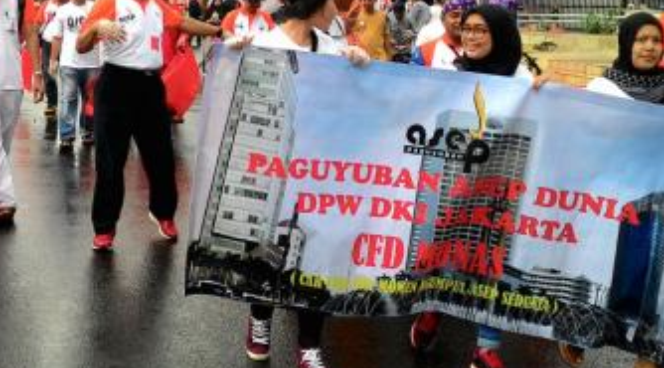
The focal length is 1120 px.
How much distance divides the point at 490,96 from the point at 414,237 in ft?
2.14

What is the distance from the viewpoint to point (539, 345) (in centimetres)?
552

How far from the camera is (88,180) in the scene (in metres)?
9.47

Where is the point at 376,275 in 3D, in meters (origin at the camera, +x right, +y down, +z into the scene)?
(0.18, 0.37, 4.57)

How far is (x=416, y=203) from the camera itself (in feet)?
15.1

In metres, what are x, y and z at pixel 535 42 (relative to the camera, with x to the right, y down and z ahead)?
(4.62, -3.22, 25.82)

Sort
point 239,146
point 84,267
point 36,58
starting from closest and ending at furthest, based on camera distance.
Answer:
point 239,146 → point 84,267 → point 36,58

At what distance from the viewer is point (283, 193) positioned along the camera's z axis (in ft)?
14.7

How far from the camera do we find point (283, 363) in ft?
16.4

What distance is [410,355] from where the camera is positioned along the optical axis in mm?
5235

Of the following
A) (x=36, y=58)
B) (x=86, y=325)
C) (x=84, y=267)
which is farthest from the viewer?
(x=36, y=58)

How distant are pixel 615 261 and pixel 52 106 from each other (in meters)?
9.73

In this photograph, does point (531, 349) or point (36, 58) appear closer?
point (531, 349)

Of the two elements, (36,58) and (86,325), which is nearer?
(86,325)

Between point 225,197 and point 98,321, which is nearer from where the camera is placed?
point 225,197

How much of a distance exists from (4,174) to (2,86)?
69 centimetres

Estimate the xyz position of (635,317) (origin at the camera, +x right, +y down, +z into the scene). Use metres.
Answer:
(1.24, 0.54, 4.74)

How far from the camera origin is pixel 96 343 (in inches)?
200

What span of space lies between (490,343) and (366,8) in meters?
8.79

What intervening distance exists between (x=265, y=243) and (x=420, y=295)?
686 mm

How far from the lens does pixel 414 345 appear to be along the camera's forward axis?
5.29 meters

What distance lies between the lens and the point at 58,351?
16.2 feet

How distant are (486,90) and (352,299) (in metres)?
1.01
